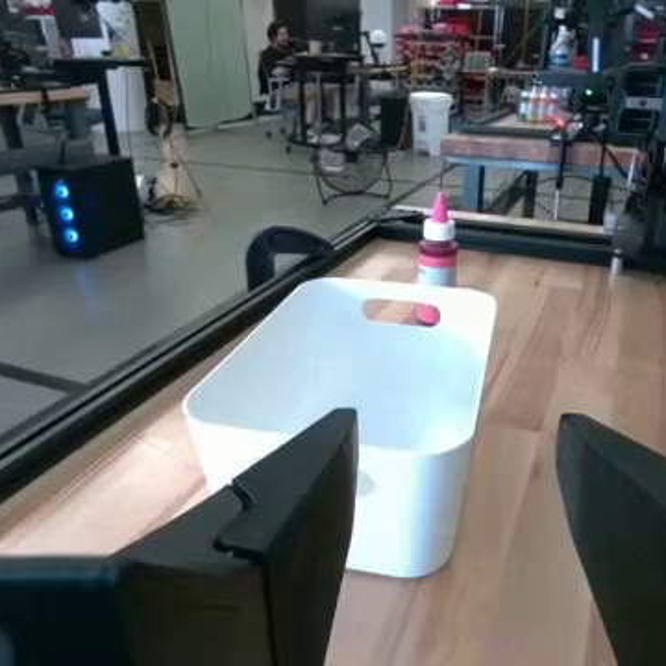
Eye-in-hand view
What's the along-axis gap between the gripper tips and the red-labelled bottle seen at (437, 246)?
43.1 cm
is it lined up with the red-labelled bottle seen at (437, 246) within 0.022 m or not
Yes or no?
no
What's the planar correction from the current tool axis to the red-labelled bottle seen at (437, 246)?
right: 0.8 cm, down: 4.9 cm
